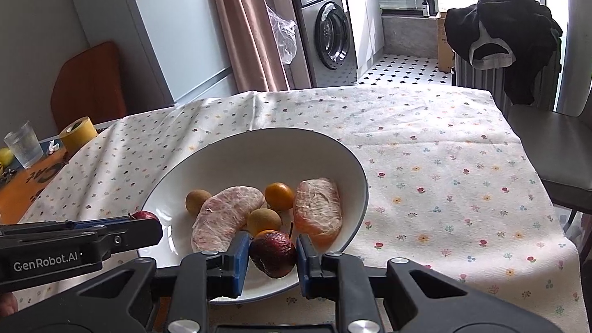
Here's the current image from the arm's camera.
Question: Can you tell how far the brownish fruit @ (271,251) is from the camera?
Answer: ~12.1 cm

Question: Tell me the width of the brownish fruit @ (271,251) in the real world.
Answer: ~1.8 cm

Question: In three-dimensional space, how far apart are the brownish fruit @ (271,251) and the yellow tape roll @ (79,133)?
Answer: ~57.7 cm

